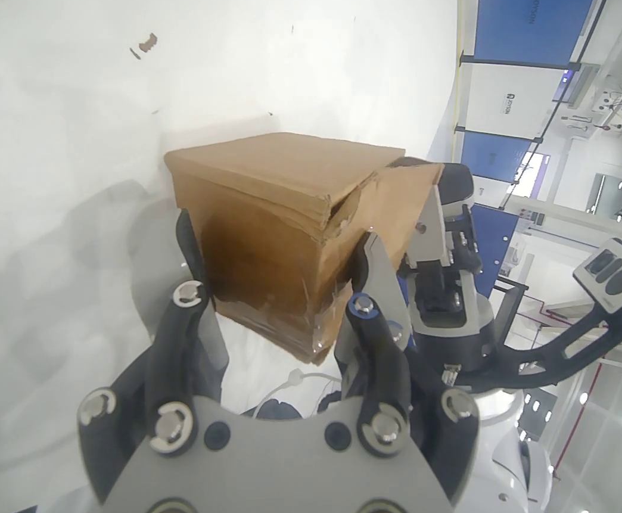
**Question:** If I'm looking through this camera, how far away is the carton @ (276, 192)? Reply in plain English.
**Answer:** The carton @ (276, 192) lies at roughly 91mm from the camera.

**Question:** If I'm looking through this camera, how far away is point (554, 103)? Reply in plain English.
**Answer:** Point (554, 103) lies at roughly 3355mm from the camera.

**Question:** If I'm looking through this camera, how far away is point (316, 242)? Reply in plain English.
**Answer:** Point (316, 242) lies at roughly 91mm from the camera.

**Question:** If I'm looking through this camera, how far away is point (66, 473)? Reply in plain English.
**Answer:** Point (66, 473) lies at roughly 125mm from the camera.

**Question:** If I'm looking through this camera, how far away is point (134, 166)? Reply in plain English.
**Answer:** Point (134, 166) lies at roughly 104mm from the camera.

**Question:** If I'm looking through this camera, how far away is point (168, 31)? Reply in plain English.
**Answer:** Point (168, 31) lies at roughly 96mm from the camera.

**Question:** In the actual world, the carton @ (276, 192) is how far from point (168, 31)? Reply in plain English.
**Answer:** A string stretched from the carton @ (276, 192) to point (168, 31) would measure 78mm.

